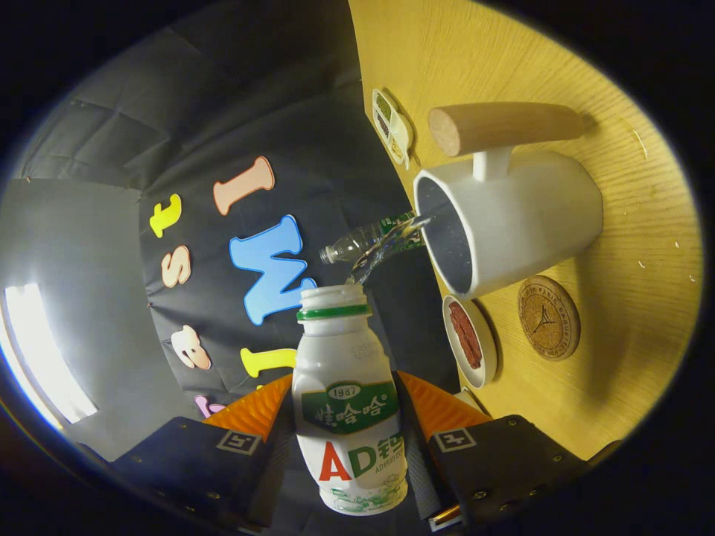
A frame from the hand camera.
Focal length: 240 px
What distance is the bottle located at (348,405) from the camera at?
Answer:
9 cm.
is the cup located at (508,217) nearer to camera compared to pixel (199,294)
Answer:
Yes.
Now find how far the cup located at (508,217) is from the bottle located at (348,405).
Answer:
11 cm.
